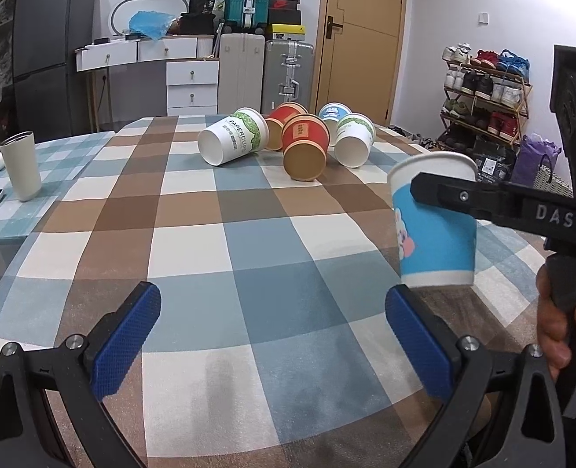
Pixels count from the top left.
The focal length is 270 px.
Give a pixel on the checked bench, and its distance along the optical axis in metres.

(236,247), 0.23 meters

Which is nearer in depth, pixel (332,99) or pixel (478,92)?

Pixel (478,92).

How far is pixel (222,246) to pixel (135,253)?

Approx. 0.08 meters.

